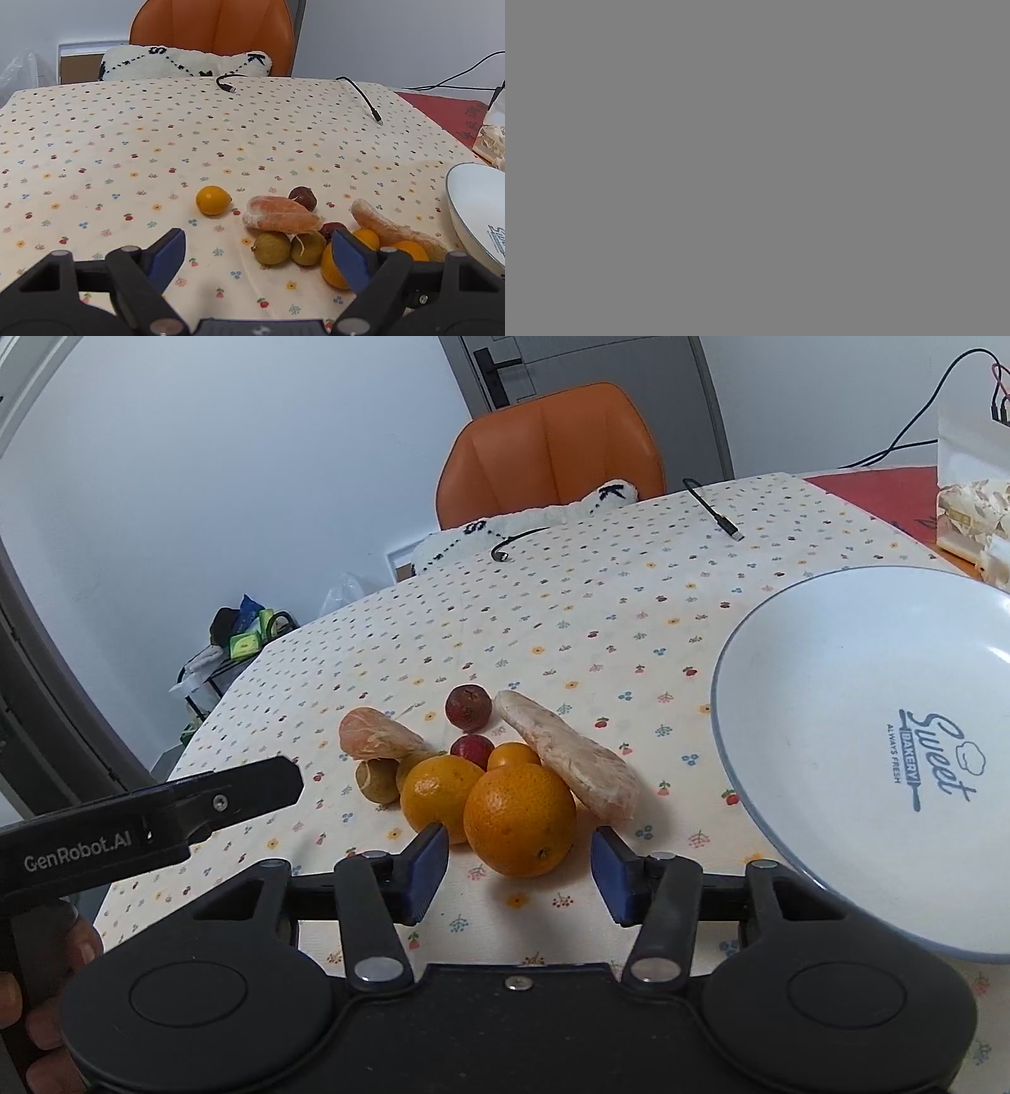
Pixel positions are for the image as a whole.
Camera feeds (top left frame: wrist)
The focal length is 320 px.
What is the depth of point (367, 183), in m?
0.326
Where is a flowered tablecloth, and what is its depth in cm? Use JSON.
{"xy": [92, 146], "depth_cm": 30.2}
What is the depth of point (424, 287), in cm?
8.6
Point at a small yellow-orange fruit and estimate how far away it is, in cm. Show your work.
Location: (212, 200)
Endpoints: (198, 208), (228, 193)
Size in the image = sqrt((228 - 198)**2 + (208 - 193)**2) = 34 px
Real size ~ 2.7 cm
Depth = focal length * real size / size in the image = 320 * 2.7 / 34 = 25.4 cm
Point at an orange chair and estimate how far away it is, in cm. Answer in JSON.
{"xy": [212, 22], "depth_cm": 88.4}
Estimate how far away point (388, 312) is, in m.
0.065
